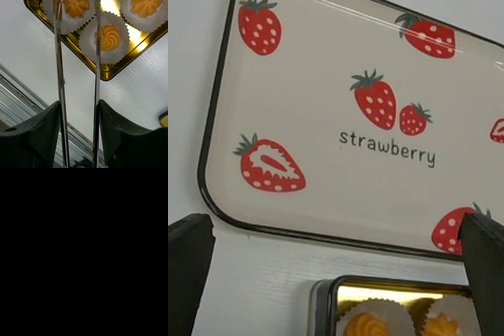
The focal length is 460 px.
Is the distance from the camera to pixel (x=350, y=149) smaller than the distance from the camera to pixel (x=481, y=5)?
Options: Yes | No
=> Yes
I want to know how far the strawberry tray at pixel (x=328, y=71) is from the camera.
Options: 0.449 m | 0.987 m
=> 0.449 m
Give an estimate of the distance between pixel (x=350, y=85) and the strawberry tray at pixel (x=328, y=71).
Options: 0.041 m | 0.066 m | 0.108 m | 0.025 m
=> 0.025 m
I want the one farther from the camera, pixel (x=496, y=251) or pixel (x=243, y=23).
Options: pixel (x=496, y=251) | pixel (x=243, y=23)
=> pixel (x=243, y=23)
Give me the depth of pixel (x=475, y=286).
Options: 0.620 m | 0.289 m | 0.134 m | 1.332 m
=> 0.134 m
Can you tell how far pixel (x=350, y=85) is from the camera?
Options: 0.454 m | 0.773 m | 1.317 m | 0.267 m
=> 0.454 m
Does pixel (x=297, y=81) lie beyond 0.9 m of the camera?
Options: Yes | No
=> No
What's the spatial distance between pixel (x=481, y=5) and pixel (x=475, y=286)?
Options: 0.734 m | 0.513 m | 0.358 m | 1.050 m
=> 0.513 m
